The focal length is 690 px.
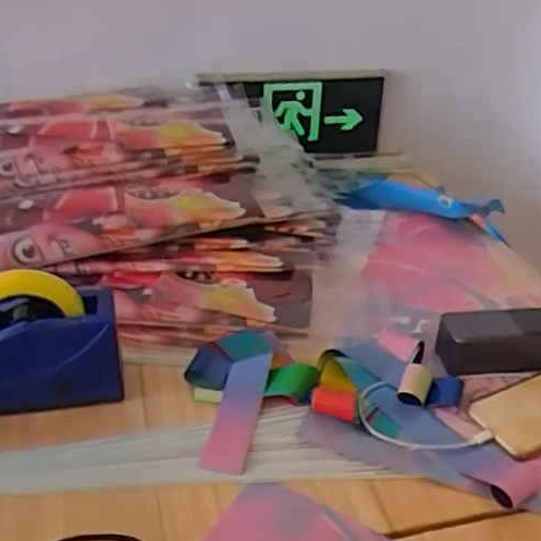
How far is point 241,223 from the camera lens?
34.21 inches

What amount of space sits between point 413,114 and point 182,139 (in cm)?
63.2

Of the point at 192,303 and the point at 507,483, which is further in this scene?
the point at 192,303

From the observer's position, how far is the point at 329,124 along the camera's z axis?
1.195m

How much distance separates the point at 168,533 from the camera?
563mm

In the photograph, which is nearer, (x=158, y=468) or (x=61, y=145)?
(x=158, y=468)

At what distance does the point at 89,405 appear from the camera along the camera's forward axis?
2.221 ft

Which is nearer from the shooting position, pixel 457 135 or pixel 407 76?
pixel 407 76

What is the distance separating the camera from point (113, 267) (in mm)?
816

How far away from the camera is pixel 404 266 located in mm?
917

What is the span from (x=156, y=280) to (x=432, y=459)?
36.8 cm

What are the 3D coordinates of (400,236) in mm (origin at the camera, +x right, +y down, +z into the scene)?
(184, -48, 992)

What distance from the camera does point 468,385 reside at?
2.359 ft

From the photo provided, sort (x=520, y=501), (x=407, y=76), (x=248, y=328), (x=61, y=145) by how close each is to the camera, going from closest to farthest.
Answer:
(x=520, y=501)
(x=248, y=328)
(x=61, y=145)
(x=407, y=76)

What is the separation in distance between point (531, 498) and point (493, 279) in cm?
35.1

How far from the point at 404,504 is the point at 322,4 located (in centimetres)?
73.2

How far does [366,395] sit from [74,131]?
52.2cm

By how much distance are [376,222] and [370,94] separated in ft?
0.954

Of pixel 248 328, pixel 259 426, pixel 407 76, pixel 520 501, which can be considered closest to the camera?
pixel 520 501

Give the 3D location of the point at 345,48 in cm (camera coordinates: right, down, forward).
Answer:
(12.1, -36.0, 112.2)

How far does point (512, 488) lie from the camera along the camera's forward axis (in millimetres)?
596

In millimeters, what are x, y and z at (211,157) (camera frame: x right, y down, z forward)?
(-79, -151, 924)

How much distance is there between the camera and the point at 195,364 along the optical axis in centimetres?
71.9
